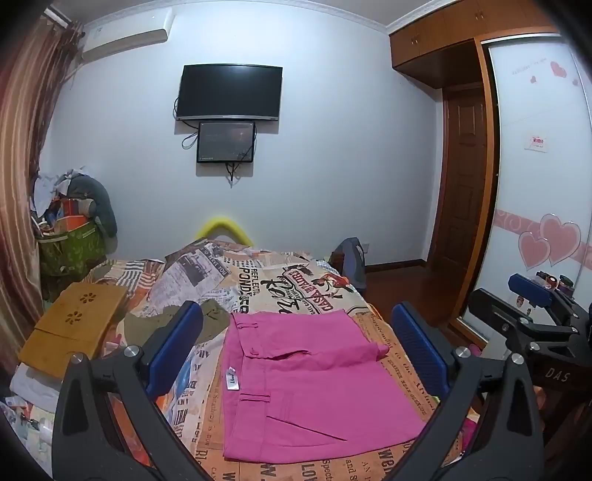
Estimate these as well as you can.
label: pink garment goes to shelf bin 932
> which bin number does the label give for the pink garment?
the label says it goes to bin 932.
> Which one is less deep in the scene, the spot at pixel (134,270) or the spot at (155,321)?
spot at (155,321)
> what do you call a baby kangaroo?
a joey
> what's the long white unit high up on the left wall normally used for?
cooling or heating the room
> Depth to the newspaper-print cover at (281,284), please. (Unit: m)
0.79
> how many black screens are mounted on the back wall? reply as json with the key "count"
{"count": 2}
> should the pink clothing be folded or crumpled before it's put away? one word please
folded
